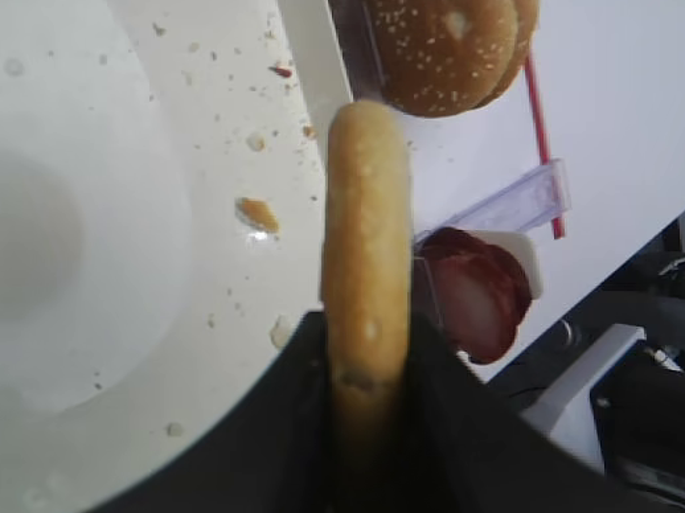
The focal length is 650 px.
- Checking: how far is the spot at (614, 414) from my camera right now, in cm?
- 44.5 cm
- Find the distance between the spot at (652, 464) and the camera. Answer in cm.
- 42.5 cm
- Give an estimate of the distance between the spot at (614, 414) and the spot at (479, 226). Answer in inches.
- 6.7 in
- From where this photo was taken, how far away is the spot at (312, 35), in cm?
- 28.2 cm
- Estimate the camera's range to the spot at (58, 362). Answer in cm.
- 23.7 cm
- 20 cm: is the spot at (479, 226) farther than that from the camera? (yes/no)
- yes
